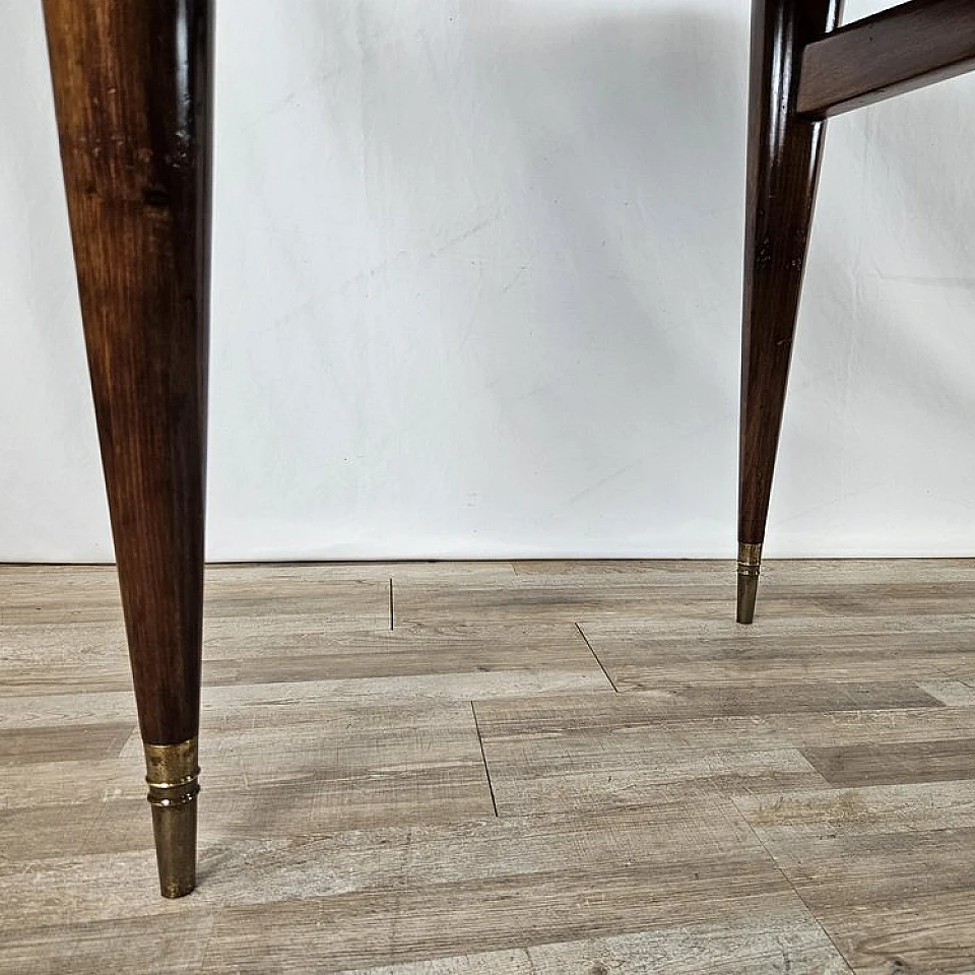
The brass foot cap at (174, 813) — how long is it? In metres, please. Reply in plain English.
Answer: Estimated 0.068 m.
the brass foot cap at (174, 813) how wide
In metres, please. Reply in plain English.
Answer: Looks like 0.021 m.
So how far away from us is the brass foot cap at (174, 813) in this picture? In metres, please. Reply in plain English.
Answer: 0.655 m from the camera.
